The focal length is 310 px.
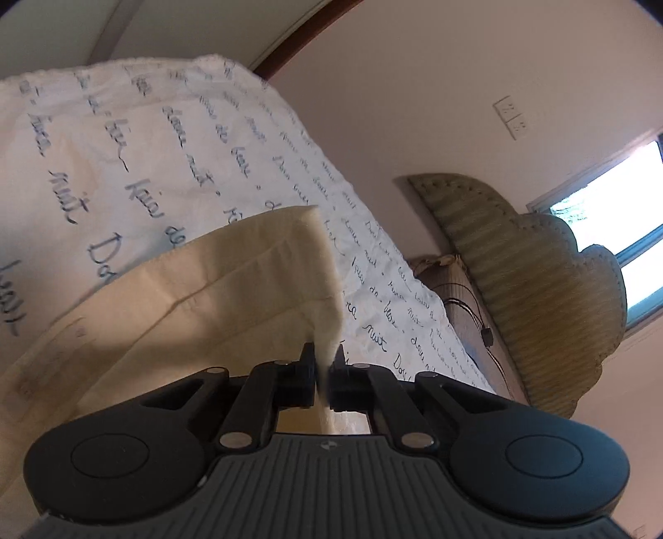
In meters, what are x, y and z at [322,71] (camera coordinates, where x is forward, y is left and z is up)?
(1.078, 0.021, 0.859)

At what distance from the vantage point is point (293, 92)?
1156 millimetres

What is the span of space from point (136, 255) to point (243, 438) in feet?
0.513

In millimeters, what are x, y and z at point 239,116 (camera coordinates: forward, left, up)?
(330, 107, 197)

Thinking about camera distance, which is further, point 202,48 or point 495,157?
point 495,157

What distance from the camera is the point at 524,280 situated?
123.0 cm

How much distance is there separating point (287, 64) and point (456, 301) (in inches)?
46.44

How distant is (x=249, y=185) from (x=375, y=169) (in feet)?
3.456

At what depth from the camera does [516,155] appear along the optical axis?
1.033 m

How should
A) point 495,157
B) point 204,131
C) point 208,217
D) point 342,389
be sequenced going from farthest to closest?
1. point 495,157
2. point 204,131
3. point 208,217
4. point 342,389

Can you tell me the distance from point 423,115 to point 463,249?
1.949ft

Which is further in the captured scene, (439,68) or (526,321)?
(526,321)

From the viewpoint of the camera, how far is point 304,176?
398 mm

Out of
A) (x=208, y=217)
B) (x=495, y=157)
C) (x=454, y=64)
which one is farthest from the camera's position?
(x=495, y=157)

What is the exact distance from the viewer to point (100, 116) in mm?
170

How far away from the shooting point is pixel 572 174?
98.4 centimetres

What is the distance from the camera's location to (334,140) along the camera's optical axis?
123.0 cm

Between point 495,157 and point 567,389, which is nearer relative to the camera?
point 495,157

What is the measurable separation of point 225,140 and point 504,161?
3.894ft

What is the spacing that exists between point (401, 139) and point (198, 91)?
103.5 cm

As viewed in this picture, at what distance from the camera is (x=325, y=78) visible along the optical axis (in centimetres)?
109.2

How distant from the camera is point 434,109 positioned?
3.433 feet

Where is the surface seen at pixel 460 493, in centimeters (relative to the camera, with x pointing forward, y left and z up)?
(4.4, -2.5, -4.0)
